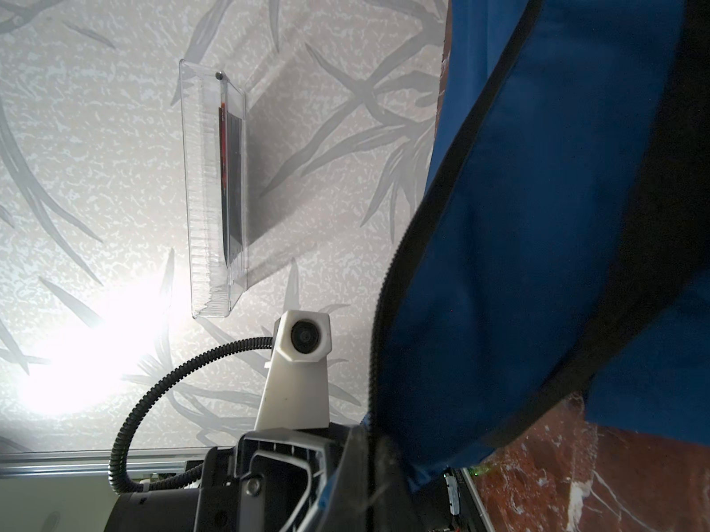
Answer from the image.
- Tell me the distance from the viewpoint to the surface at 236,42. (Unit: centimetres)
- That's 51.2 centimetres.
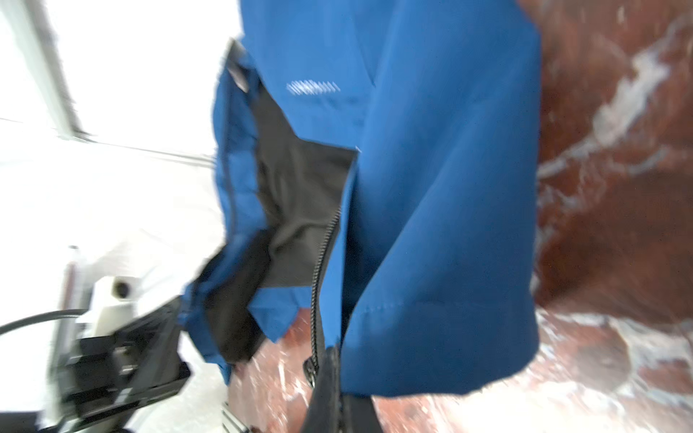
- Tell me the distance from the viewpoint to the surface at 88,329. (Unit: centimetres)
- That's 26.2 centimetres.
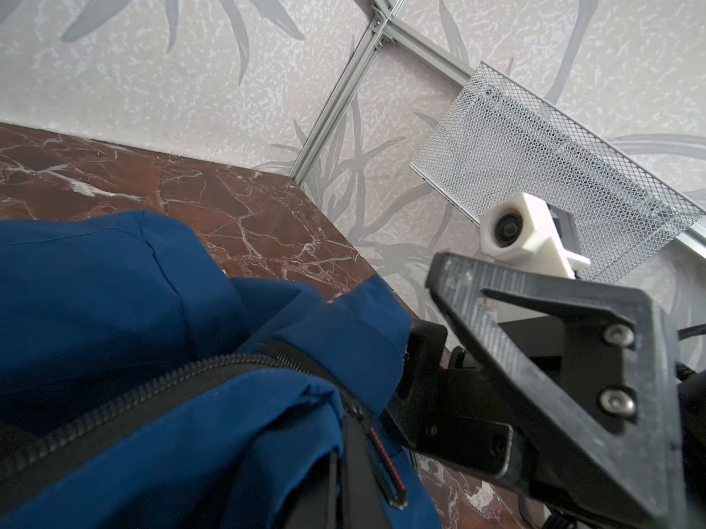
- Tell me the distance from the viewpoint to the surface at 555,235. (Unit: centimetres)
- That's 16.5 centimetres.
